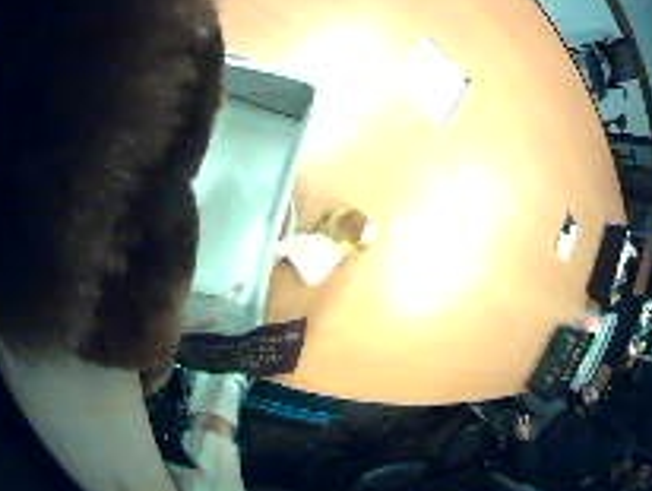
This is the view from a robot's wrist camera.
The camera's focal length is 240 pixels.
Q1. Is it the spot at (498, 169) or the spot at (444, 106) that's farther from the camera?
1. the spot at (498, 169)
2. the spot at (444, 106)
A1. 1

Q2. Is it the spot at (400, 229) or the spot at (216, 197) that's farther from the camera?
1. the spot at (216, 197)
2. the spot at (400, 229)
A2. 2

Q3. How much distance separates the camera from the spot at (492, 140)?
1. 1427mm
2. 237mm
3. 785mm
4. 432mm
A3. 4

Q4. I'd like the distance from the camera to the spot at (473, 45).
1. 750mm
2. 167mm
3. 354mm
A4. 3

